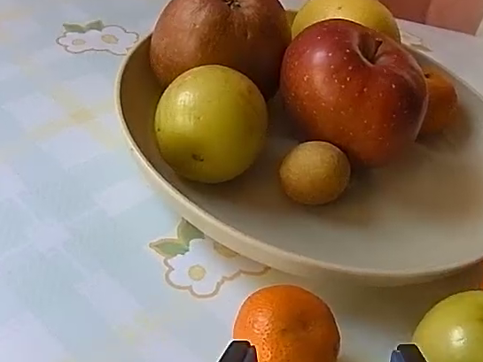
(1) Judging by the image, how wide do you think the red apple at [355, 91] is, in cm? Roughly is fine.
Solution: 6 cm.
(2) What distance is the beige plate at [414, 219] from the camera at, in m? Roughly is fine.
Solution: 0.29 m.
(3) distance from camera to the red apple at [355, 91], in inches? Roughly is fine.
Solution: 10 in.
